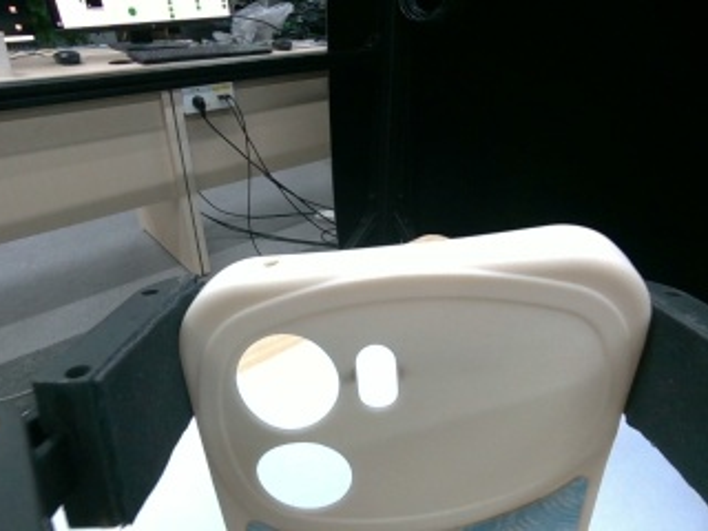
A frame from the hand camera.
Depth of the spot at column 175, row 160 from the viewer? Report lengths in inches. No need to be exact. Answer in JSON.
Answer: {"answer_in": 62}
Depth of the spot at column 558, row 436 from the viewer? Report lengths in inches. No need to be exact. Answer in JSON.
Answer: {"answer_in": 3}
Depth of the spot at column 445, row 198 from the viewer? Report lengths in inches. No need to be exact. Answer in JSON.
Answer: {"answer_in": 56}
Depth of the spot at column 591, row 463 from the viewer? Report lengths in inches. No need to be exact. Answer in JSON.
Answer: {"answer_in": 4}
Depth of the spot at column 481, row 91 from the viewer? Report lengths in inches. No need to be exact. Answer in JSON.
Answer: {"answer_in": 47}
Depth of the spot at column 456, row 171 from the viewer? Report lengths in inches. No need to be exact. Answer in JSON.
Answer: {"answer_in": 53}
